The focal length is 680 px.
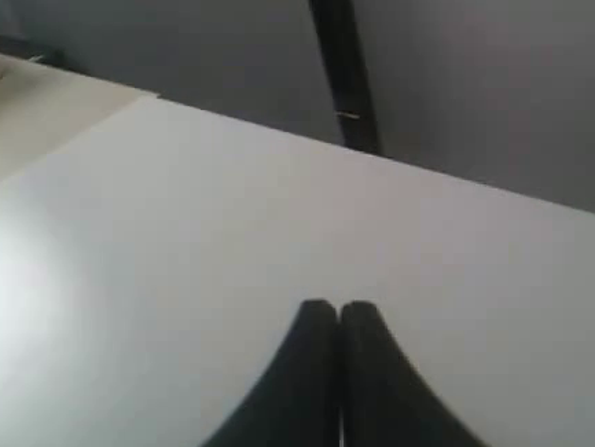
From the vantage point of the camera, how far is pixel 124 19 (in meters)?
1.700

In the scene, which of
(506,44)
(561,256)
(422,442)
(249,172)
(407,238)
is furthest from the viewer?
(506,44)

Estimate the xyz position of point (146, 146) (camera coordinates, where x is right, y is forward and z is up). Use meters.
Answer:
(-0.224, 1.011, 0.115)

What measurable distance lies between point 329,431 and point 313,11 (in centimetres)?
119.2

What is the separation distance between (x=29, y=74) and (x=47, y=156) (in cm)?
48.1

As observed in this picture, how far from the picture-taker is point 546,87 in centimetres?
105.9

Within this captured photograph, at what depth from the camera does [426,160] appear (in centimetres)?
136.2

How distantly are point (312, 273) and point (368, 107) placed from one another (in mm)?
757

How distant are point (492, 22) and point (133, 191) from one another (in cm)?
61.5

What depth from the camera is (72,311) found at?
2.448 feet

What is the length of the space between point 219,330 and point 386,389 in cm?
57.8

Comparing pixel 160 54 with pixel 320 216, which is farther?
pixel 160 54

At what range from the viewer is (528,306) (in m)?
0.561

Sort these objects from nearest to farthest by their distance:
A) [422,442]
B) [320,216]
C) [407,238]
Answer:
1. [422,442]
2. [407,238]
3. [320,216]

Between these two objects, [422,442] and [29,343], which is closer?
[422,442]

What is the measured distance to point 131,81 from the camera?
1.892 metres

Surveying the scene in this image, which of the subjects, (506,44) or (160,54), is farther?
(160,54)

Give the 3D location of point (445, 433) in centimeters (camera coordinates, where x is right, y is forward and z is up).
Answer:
(1.6, 7.5, -2.3)

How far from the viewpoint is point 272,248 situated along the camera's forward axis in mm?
727

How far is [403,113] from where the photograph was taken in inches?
52.50

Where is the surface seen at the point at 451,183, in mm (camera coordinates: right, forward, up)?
(165, 718, 43)

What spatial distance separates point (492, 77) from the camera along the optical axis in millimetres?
1121

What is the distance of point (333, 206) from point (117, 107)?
1.948ft
